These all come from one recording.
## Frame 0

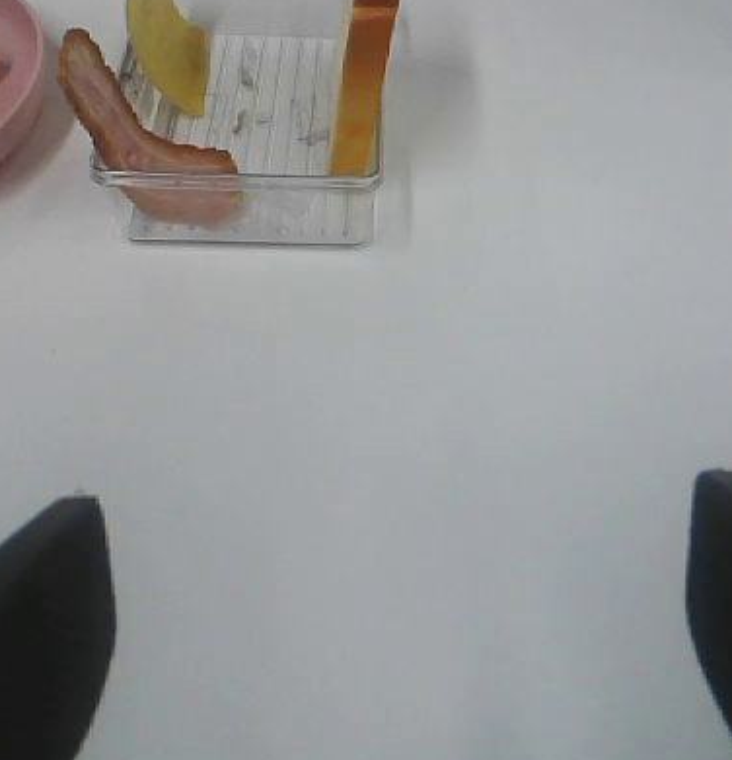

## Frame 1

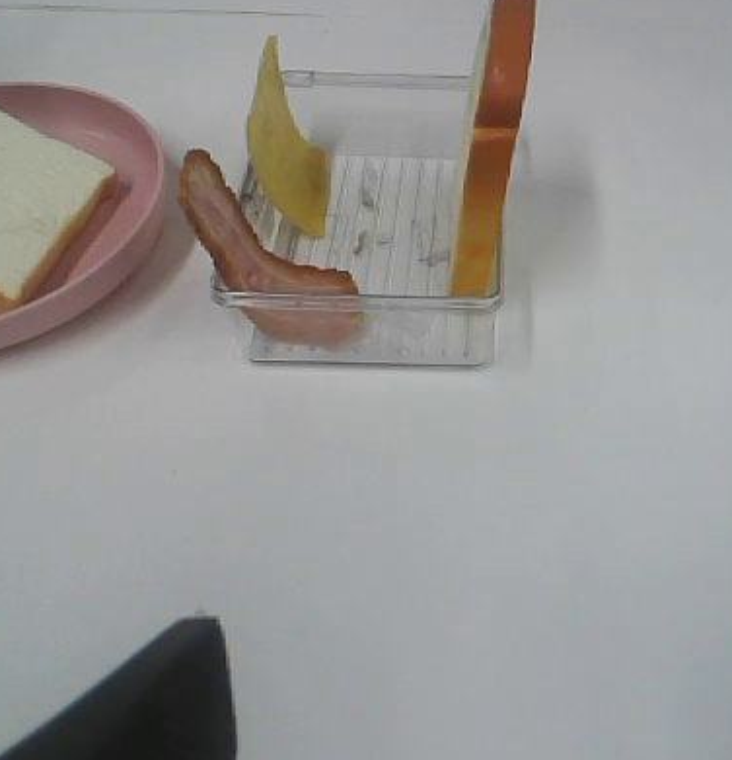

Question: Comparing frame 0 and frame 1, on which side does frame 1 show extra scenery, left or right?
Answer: left

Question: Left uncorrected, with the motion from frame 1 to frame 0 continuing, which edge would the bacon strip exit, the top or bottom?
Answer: top

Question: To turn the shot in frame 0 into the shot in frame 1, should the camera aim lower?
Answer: no

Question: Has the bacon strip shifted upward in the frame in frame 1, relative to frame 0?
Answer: no

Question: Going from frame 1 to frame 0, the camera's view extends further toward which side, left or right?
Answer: right

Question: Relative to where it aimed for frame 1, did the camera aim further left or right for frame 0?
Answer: right

